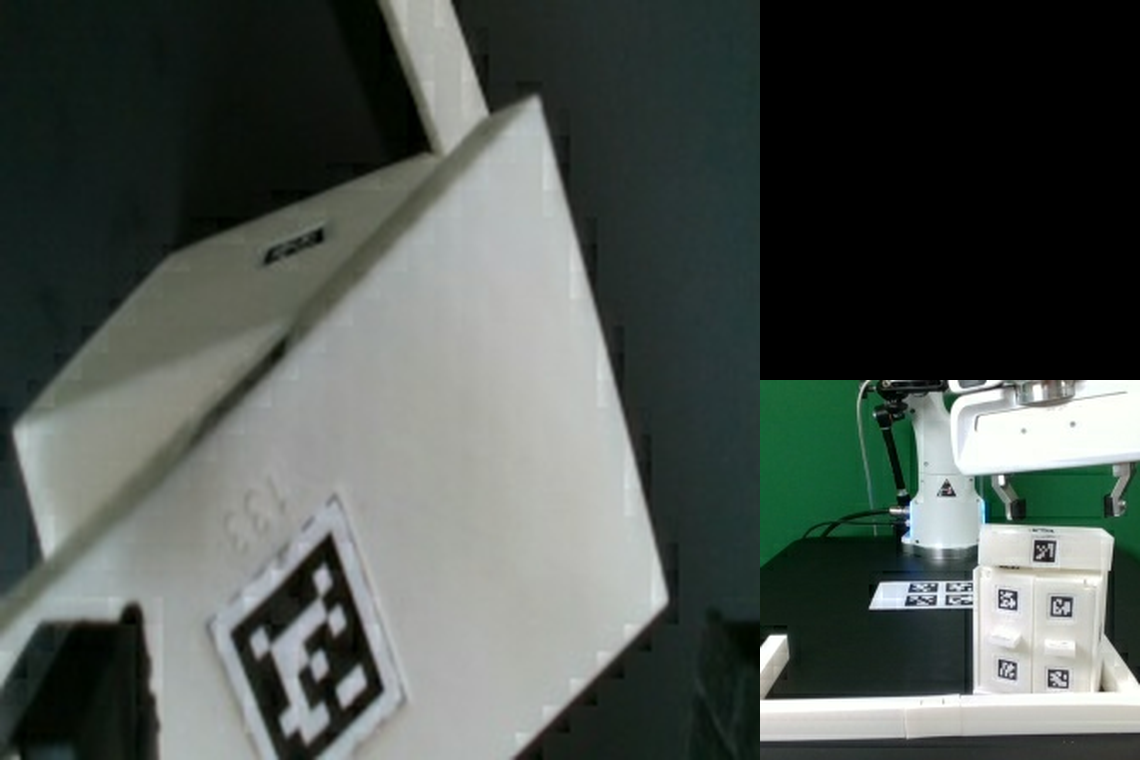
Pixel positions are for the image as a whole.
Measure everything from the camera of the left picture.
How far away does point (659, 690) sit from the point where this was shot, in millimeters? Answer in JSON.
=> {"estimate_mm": 314}
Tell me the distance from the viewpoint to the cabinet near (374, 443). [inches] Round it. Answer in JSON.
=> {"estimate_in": 3}
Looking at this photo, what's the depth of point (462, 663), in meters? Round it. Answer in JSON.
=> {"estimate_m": 0.10}
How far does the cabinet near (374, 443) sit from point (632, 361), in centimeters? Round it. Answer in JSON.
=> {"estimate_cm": 23}
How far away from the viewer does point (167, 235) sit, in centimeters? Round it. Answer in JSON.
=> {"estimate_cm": 24}
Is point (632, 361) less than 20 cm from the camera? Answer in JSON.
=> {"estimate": false}
